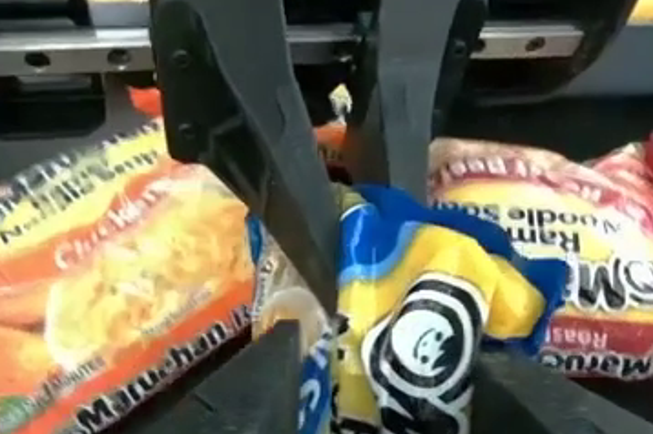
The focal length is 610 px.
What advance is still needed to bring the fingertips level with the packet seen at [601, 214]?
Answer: About 0.103 meters along the axis.
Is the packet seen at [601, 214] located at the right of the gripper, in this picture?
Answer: yep
